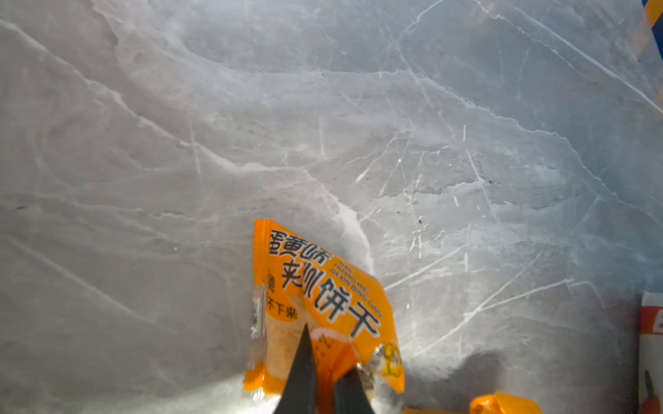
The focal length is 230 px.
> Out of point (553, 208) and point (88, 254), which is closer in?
point (88, 254)
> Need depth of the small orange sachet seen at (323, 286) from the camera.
3.4 inches
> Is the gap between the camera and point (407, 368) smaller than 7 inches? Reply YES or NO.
YES
